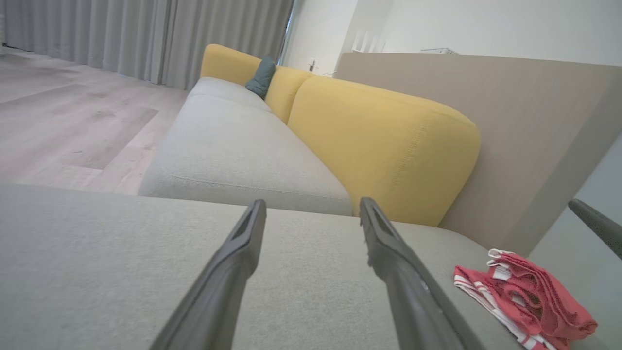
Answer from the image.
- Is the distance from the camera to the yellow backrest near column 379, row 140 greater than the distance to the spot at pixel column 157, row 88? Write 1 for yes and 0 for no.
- 0
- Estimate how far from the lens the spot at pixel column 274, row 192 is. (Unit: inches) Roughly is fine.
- 24in
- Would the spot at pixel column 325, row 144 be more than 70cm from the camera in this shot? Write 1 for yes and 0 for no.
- 1
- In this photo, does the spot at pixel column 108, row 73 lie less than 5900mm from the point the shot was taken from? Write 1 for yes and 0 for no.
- 1
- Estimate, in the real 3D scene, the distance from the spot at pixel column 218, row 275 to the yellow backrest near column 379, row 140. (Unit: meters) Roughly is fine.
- 0.72m
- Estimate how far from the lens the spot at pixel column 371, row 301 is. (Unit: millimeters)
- 298mm
